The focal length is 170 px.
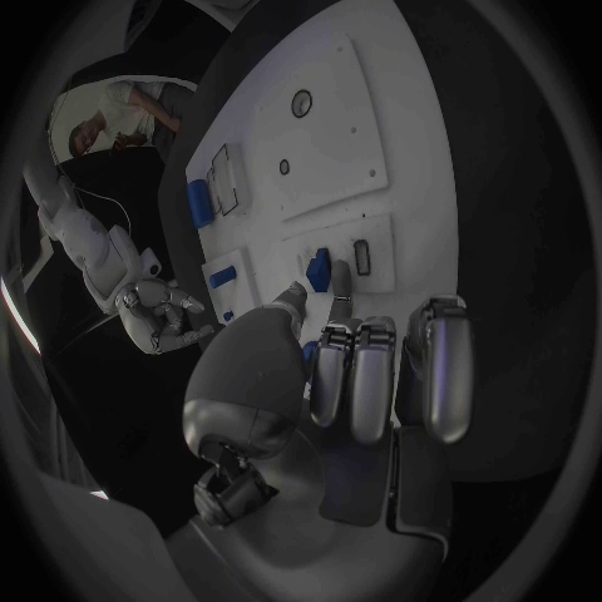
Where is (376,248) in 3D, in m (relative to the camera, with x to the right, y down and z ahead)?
(0.058, -0.033, 0.127)

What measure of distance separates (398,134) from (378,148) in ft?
0.066

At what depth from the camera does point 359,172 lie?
113 mm

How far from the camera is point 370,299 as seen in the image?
6.04 inches

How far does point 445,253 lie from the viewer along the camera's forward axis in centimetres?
10.3

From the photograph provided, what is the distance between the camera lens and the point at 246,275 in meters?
0.227

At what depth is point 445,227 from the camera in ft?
0.319

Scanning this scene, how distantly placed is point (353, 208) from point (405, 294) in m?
0.074

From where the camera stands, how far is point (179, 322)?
0.255m

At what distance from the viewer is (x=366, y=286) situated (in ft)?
0.467

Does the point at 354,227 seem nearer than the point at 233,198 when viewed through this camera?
Yes

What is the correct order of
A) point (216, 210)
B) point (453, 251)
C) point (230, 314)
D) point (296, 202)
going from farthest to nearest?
point (230, 314) > point (216, 210) > point (296, 202) > point (453, 251)

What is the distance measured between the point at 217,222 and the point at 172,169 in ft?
0.816

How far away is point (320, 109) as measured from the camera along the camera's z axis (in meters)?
0.108

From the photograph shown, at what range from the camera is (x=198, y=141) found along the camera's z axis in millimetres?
219

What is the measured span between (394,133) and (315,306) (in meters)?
0.155

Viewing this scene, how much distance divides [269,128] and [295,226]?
0.089m

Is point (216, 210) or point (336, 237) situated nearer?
point (336, 237)

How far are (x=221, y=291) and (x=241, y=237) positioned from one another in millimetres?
99

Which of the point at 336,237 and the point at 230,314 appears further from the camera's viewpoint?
the point at 230,314

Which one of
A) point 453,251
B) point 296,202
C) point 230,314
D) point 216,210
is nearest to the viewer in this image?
point 453,251

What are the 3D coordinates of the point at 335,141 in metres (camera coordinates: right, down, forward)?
(0.025, -0.103, 0.113)

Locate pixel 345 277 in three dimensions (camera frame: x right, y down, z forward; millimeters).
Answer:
(34, -15, 137)
